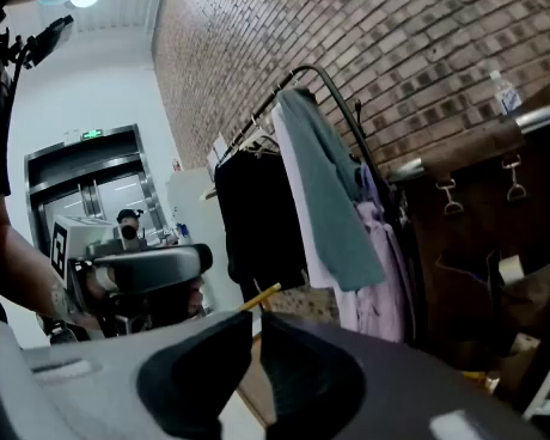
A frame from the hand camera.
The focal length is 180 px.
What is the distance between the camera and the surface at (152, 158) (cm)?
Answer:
243.1 centimetres
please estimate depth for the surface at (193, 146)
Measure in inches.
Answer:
81.5 inches
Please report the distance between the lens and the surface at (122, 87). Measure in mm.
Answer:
2204 millimetres
